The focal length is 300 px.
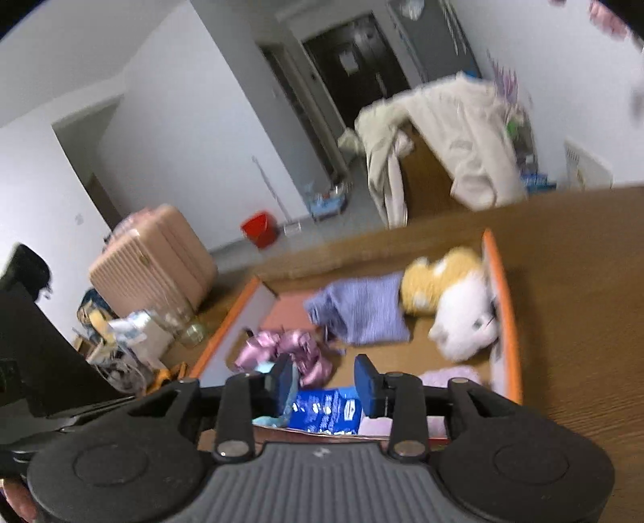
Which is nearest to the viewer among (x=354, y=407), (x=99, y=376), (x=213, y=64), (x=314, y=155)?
(x=354, y=407)

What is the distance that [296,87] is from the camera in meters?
3.136

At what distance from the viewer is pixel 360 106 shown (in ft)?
12.535

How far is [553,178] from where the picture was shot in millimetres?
1162

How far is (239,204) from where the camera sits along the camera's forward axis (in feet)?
9.700

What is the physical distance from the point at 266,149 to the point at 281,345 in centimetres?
258.5

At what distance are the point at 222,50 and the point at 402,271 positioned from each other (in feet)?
9.256

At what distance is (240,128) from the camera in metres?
2.384

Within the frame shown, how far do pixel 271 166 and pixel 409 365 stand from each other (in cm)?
267.6

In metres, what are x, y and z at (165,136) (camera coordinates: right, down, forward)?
(-1.683, -1.647, 2.563)

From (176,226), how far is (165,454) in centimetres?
63.8

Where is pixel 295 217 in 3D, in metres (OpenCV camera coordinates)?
(-0.281, -0.731, 2.916)

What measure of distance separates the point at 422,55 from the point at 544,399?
2.832 meters

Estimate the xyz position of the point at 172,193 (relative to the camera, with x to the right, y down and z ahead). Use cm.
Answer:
(-176.9, -113.7, 305.3)

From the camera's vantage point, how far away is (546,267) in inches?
11.45

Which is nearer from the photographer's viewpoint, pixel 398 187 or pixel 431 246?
pixel 431 246

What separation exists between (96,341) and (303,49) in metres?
4.484

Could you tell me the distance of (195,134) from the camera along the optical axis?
250.0 cm

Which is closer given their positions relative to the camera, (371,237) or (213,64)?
(371,237)

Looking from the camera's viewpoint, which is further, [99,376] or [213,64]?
[213,64]

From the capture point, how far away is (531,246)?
0.329 meters

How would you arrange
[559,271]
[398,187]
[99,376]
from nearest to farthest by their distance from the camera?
[559,271], [99,376], [398,187]

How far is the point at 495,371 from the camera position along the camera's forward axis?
21.7 cm
